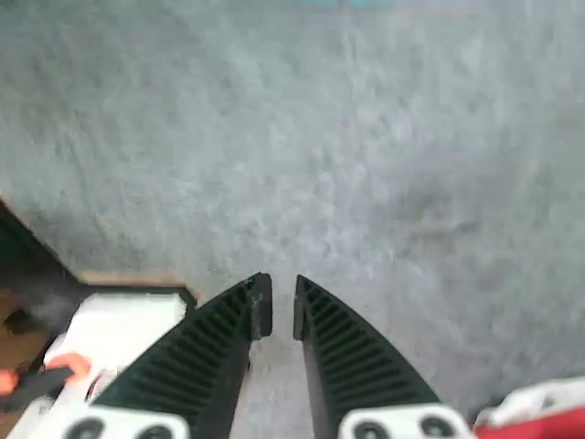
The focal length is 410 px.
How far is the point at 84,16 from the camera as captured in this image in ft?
0.548

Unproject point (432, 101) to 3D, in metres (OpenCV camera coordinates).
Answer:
(0.056, -0.051, 0.177)

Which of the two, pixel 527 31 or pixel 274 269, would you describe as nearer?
pixel 527 31

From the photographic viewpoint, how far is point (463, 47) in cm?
16.6

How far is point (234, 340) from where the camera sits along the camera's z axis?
4.01 inches

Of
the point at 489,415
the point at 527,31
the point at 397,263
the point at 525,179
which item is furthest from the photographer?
the point at 489,415

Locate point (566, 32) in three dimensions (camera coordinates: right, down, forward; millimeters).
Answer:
(104, -74, 162)

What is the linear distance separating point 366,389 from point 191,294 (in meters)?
0.165

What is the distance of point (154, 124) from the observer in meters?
0.187

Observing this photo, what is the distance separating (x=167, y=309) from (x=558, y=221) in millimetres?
206

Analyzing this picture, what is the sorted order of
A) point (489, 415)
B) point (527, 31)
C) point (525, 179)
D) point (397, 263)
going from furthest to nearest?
point (489, 415), point (397, 263), point (525, 179), point (527, 31)

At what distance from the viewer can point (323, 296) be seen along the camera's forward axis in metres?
0.121

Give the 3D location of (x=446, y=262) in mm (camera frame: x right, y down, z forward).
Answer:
(76, 22, 216)

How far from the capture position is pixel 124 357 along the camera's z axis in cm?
23.1

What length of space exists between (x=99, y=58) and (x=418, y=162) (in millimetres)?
146

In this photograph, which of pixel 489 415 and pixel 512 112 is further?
pixel 489 415

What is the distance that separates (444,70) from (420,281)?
10.8 cm

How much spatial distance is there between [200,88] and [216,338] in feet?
0.385

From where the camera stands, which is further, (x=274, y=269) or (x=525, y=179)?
(x=274, y=269)

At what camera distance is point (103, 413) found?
72 mm

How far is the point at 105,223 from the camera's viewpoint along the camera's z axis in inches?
8.43

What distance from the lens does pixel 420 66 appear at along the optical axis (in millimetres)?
171

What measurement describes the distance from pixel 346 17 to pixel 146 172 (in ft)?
0.375
